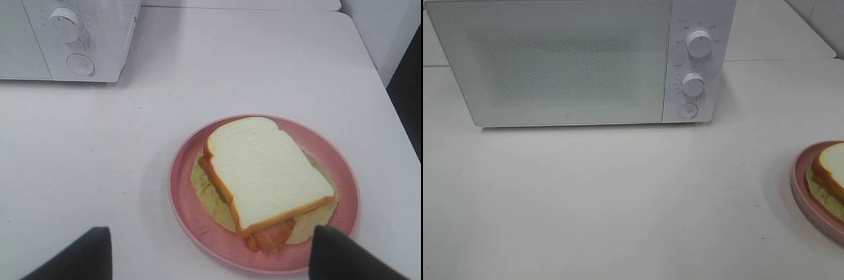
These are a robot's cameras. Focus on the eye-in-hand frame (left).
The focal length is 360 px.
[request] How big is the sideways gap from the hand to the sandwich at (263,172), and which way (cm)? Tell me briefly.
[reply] Roughly 5.8 cm right for the sandwich at (263,172).
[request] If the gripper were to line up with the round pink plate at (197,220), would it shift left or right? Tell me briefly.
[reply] I'd say left.
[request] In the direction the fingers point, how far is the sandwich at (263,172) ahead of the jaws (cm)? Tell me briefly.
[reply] 24.1 cm from the fingertips.
